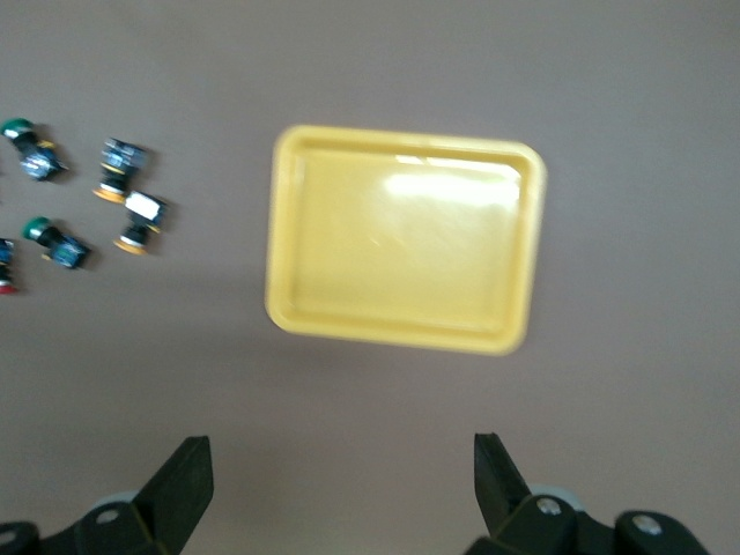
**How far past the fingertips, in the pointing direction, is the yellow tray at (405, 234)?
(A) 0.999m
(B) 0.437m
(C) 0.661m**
(B) 0.437m

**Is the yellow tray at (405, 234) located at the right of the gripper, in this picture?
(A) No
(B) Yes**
(B) Yes

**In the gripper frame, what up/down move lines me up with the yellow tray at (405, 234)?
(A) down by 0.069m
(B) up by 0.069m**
(B) up by 0.069m

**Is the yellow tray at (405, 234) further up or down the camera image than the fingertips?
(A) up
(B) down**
(A) up

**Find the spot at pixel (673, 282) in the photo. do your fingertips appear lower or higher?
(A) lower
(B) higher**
(A) lower

